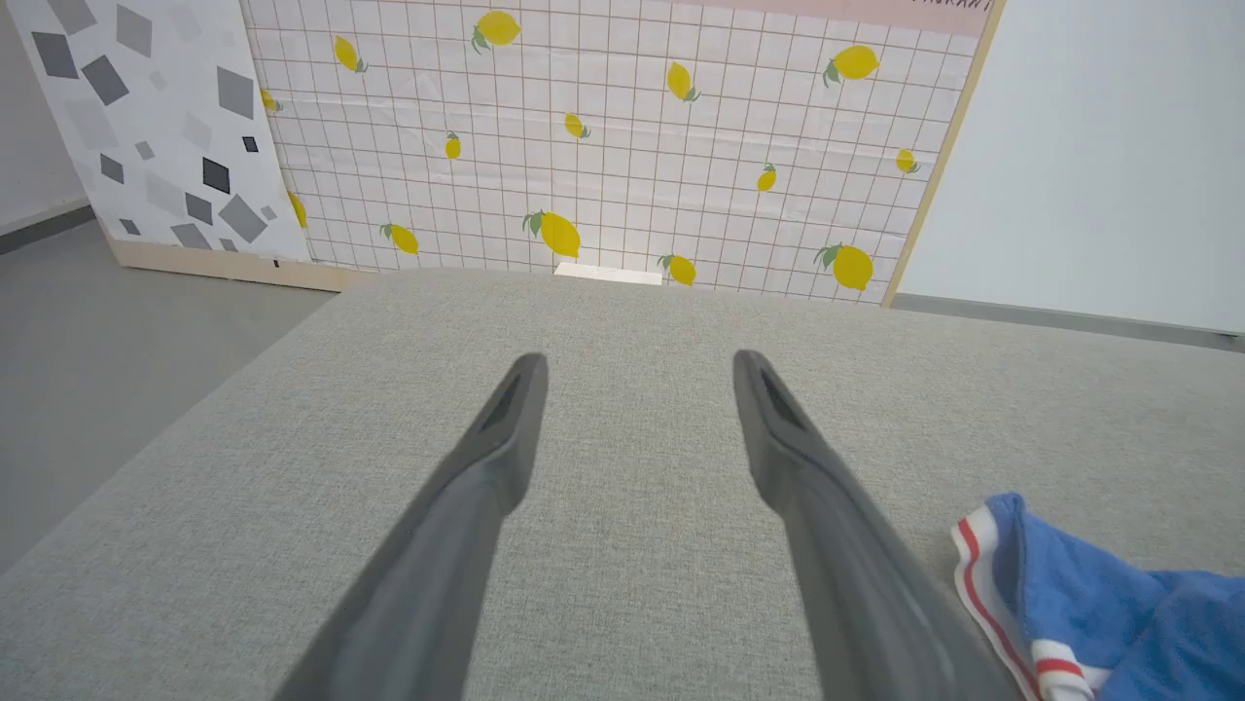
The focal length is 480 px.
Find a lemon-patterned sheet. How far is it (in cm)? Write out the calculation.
Pixel: (689, 142)
Edge pixels: (278, 151), (939, 151)
Apparent span = 939 - 278 = 661 px
Actual span: about 117.1 cm
Depth = focal length * actual span / apparent span = 480 * 117.1 / 661 = 85.0 cm
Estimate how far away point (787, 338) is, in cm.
37.8
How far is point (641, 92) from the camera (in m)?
0.78
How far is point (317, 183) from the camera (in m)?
0.92
